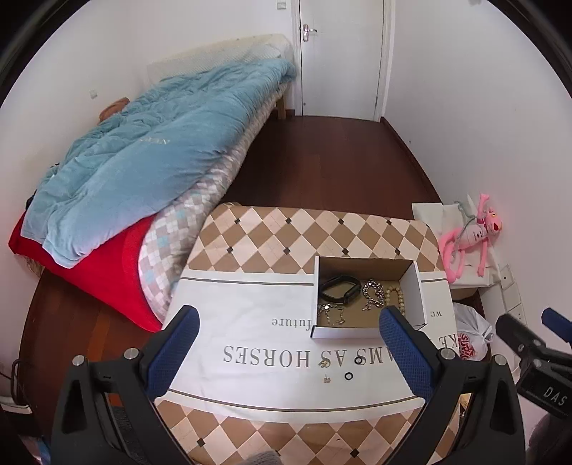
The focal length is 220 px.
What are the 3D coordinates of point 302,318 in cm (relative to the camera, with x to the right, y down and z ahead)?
(2.6, 13.0, 36.4)

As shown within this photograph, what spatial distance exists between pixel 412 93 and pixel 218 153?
1631mm

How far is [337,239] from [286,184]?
933 mm

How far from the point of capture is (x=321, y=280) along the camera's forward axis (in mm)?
395

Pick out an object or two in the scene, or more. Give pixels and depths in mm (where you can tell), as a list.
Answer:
- closed door [340,53]
- beige bead bracelet [395,298]
- open cardboard box [416,297]: 315 mm
- thin silver bracelet [330,313]
- black band [340,289]
- silver chain [373,293]

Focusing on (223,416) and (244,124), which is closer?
(223,416)

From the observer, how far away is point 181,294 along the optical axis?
39.4 centimetres

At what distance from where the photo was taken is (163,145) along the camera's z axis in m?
0.467

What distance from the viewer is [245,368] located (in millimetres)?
309

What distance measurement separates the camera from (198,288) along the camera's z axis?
1.320 feet

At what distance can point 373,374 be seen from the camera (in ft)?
0.958

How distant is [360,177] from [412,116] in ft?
2.486

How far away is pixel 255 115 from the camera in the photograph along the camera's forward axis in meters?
0.975

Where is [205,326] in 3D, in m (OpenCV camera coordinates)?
(-0.147, 0.150, 0.354)

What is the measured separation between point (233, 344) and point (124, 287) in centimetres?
33.2

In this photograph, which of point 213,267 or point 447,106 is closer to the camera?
point 213,267

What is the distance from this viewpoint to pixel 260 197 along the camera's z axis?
49.50 inches

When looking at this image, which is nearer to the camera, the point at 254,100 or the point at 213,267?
the point at 213,267
